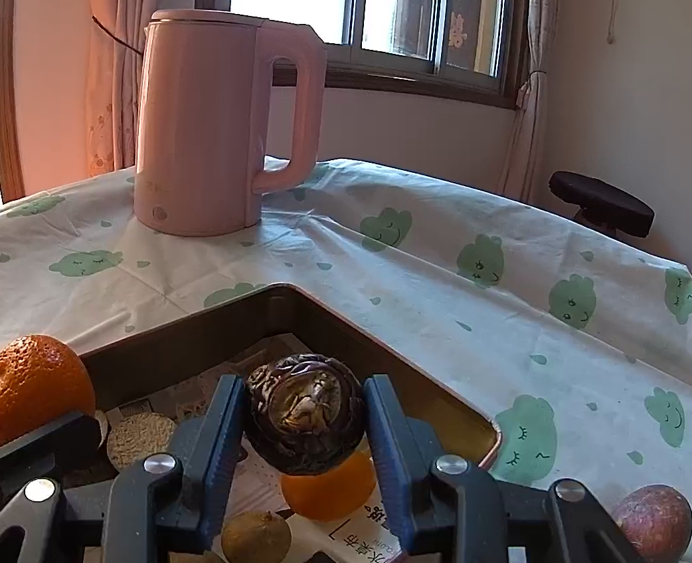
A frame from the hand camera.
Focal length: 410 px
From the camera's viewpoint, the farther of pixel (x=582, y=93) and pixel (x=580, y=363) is pixel (x=582, y=93).
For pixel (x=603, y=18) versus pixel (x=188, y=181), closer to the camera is pixel (x=188, y=181).
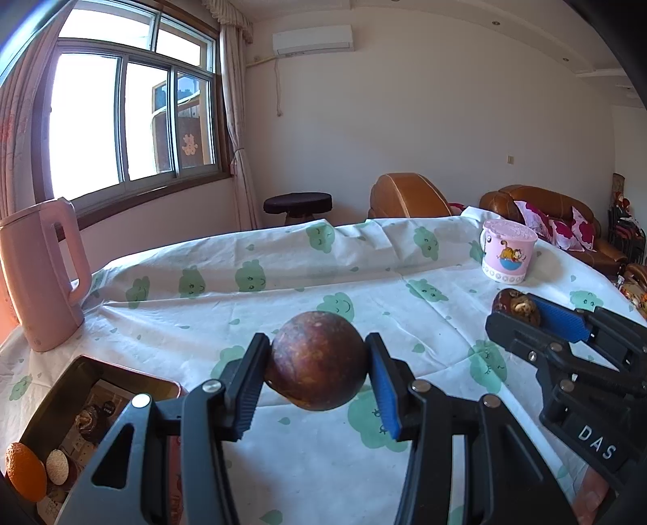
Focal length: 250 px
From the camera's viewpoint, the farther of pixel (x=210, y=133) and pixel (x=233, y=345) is pixel (x=210, y=133).
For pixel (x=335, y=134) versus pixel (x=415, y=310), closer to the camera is pixel (x=415, y=310).
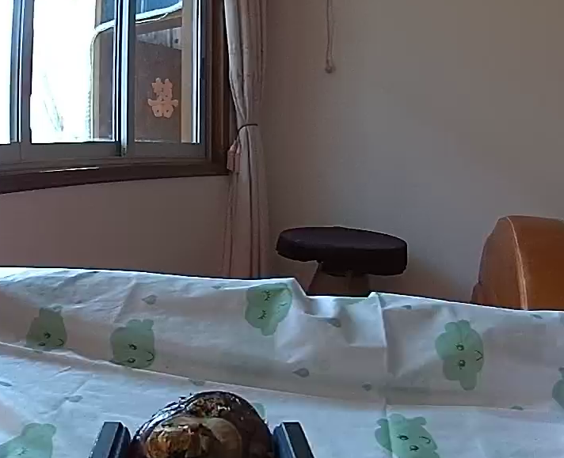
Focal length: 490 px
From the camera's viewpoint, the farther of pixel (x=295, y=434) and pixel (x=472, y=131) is pixel (x=472, y=131).
